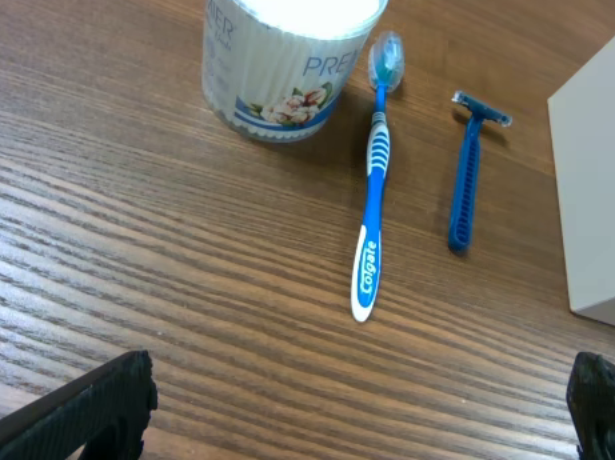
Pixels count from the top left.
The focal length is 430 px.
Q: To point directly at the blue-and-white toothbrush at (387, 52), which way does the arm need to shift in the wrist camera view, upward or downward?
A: up
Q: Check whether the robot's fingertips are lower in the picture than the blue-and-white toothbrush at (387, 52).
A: Yes.
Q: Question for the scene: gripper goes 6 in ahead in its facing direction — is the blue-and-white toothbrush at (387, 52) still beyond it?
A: Yes.
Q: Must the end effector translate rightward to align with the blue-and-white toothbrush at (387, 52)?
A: Yes.
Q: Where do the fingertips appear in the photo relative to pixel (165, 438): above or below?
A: Above.
